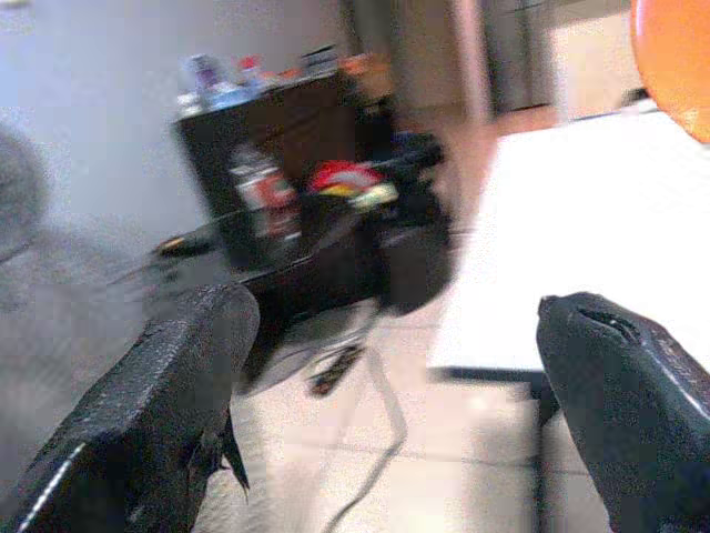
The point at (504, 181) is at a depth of 651 millimetres.
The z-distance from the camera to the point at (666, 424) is 61 millimetres.
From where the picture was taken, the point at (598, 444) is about 77 millimetres away.
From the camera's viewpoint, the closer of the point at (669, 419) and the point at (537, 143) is the point at (669, 419).
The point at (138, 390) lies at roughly 62 millimetres from the camera.
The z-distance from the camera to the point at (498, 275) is 417 millimetres.
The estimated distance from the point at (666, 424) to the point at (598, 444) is 19 millimetres.
